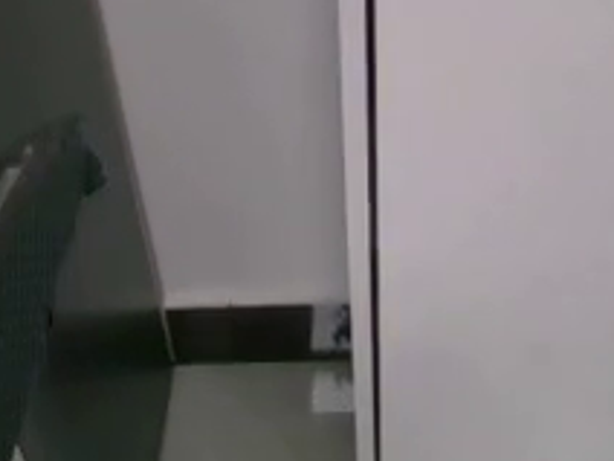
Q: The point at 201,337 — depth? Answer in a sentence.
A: The range from the camera to the point at 201,337 is 73.5 cm.
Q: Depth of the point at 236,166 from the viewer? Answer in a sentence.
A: The camera depth at the point at 236,166 is 63.1 cm.
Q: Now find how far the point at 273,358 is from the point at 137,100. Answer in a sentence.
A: The real-world distance between the point at 137,100 and the point at 273,358 is approximately 25.0 cm.
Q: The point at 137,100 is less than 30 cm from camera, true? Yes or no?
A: no
